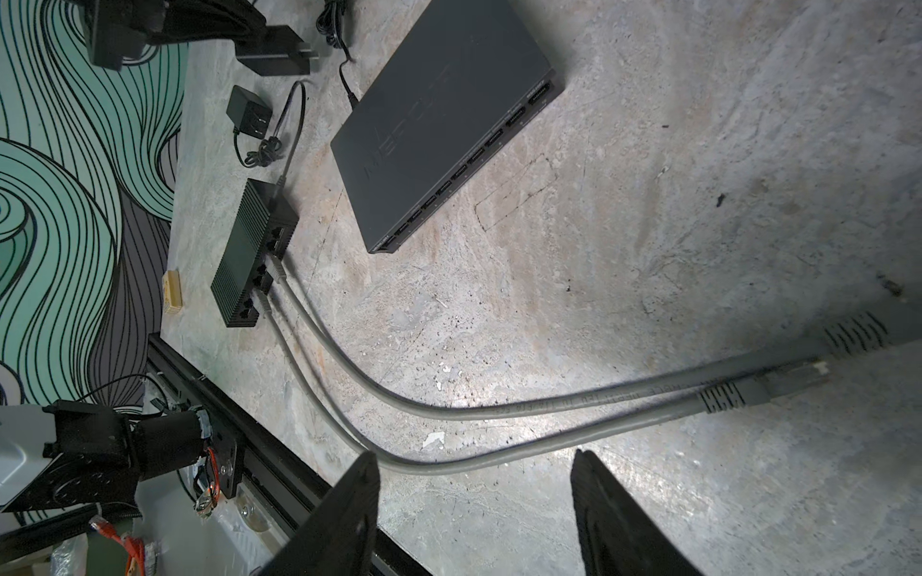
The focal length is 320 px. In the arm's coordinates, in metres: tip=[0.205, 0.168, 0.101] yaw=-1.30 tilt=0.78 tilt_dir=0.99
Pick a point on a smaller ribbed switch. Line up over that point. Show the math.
Smaller ribbed switch: pixel (243, 255)
Where the gripper would land: (566, 399)
Error right in the picture: about -0.330 m
Error up in the picture: about 0.100 m
Picture right, in the arm's axes = (cos(yaw), sin(yaw)) = (cos(-1.30), sin(-1.30)) = (0.267, -0.964)
Picture up, in the arm's axes = (-sin(yaw), cos(yaw)) = (0.964, 0.267)
Move = error right * picture right + error up * picture up = -0.330 * (0.267, -0.964) + 0.100 * (0.964, 0.267) = (0.008, 0.345) m
Target = tip + move = (0.205, 0.168) + (0.008, 0.345) = (0.213, 0.513) m
Distance to move = sqrt(0.008^2 + 0.345^2) = 0.345 m
Lined up already (within 0.02 m)? 0.345 >= 0.02, so no
